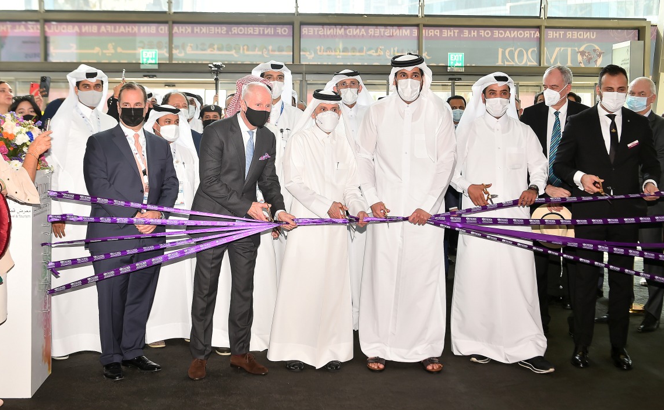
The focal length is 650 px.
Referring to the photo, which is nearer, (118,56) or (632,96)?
(632,96)

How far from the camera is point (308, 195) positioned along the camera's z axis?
426 centimetres

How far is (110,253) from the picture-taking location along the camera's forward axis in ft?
13.5

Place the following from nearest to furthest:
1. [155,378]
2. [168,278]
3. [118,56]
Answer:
1. [155,378]
2. [168,278]
3. [118,56]

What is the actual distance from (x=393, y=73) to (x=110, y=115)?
2370mm

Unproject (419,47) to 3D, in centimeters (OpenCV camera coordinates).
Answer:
(160, -289, 1182)

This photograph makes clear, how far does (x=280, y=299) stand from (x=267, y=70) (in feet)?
6.92

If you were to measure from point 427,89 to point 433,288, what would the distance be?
4.53 feet

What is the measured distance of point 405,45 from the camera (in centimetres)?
1184

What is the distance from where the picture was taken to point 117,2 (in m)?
11.4

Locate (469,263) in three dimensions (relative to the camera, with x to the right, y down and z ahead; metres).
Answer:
(0.97, 0.41, 4.54)

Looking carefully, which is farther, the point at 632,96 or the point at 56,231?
the point at 632,96

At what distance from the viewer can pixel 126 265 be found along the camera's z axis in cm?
420

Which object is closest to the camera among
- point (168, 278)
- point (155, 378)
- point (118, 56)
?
point (155, 378)

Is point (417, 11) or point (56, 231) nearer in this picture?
point (56, 231)

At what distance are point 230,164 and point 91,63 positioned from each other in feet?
27.3

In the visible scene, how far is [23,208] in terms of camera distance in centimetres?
382

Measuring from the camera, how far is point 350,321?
4.43m

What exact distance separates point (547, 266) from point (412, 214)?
5.80 feet

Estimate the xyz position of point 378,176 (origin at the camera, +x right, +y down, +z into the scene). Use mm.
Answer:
(333, -200, 4575)

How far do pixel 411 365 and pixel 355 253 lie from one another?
1.35 meters

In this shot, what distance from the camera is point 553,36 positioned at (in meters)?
12.0

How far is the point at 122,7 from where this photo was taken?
1142cm
